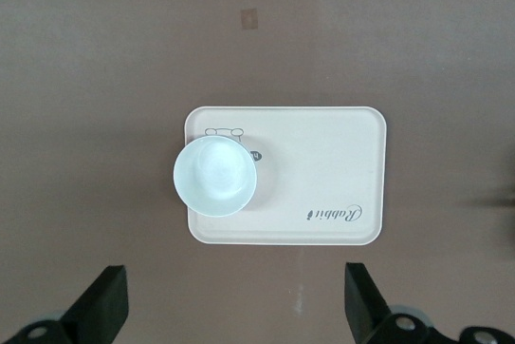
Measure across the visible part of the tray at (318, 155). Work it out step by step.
Real span ~ 22.0 cm
Edge pixels: (285, 107), (285, 244)
Span in pixels = 244 - 107 = 137 px
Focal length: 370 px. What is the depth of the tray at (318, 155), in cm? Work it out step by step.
Distance = focal length * real span / span in pixels = 370 * 22.0 / 137 = 59.4 cm
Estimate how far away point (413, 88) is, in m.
0.55
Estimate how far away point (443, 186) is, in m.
0.57
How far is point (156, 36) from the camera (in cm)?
55.2
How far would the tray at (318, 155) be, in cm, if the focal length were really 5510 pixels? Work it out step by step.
Distance = focal length * real span / span in pixels = 5510 * 22.0 / 137 = 884.8 cm
